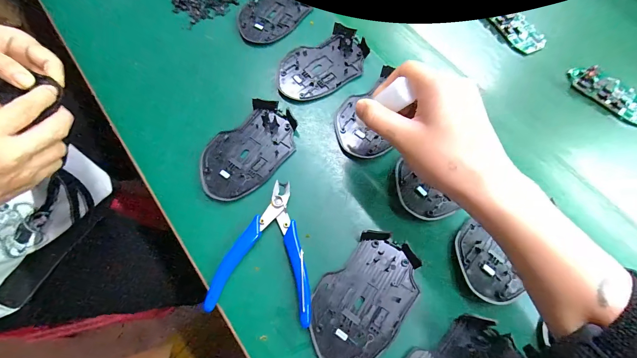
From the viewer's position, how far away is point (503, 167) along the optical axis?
0.605 ft

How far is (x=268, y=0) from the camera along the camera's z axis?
0.367 m

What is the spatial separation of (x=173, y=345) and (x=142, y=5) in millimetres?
933

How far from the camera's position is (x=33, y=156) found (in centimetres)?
26.7

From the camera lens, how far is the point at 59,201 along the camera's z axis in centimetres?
45.0

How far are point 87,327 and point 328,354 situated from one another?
0.869 metres

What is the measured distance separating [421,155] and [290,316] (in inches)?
6.92

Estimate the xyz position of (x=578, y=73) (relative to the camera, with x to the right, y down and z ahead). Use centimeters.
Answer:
(32.0, -13.0, 34.4)

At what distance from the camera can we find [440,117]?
184 millimetres

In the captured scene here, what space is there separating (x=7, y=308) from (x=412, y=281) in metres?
0.541

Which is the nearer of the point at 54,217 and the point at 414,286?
the point at 414,286

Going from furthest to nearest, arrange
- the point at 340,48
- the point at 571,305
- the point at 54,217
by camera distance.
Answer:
1. the point at 54,217
2. the point at 340,48
3. the point at 571,305

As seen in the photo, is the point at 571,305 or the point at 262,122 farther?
the point at 262,122

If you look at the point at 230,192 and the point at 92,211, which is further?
the point at 92,211

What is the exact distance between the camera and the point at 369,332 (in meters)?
0.235

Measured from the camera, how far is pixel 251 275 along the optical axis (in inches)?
10.12

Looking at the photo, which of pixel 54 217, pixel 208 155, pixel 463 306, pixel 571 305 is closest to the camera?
pixel 571 305

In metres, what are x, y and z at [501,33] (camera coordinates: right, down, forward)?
(0.241, -0.192, 0.369)

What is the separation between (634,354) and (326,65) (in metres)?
0.330

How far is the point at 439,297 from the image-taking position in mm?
246

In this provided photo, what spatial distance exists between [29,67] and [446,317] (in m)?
0.529

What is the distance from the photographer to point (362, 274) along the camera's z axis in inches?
9.96

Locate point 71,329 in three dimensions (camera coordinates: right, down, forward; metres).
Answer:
(-0.642, 0.393, 0.728)
